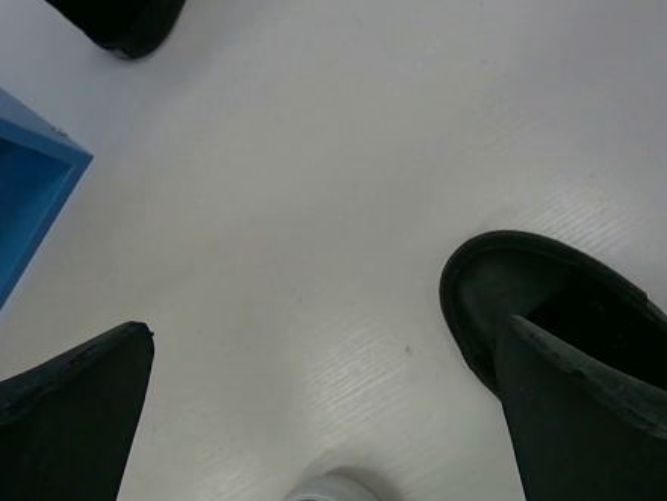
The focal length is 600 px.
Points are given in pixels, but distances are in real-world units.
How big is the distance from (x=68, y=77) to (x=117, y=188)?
0.352ft

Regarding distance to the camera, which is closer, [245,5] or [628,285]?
[628,285]

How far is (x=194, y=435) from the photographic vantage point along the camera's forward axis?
0.387m

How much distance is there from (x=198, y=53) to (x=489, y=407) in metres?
0.311

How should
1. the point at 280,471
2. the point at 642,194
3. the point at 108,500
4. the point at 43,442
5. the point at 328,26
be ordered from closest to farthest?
the point at 43,442
the point at 108,500
the point at 642,194
the point at 280,471
the point at 328,26

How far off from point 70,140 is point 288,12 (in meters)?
0.188

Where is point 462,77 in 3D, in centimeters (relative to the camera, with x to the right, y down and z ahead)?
(7.9, -10.6, 36.7)

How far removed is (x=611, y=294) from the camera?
288 mm

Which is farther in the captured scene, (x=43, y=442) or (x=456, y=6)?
(x=456, y=6)

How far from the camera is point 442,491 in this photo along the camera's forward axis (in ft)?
1.090

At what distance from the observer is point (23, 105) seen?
1.577 feet

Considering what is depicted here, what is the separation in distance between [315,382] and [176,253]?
13.3cm

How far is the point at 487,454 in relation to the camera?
328 mm

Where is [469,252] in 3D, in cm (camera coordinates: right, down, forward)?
(7.2, 0.1, 31.6)

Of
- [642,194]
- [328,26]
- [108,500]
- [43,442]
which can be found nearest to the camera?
[43,442]

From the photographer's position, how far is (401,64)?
0.381m

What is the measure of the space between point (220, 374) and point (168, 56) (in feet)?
0.766

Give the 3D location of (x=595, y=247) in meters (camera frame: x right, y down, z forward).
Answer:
(0.145, -0.002, 0.327)

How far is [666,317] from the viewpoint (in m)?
0.296

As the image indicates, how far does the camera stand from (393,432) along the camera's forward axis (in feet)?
1.135

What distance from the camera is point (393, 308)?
358 millimetres

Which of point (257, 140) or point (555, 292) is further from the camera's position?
point (257, 140)

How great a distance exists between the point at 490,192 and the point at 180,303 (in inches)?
8.45
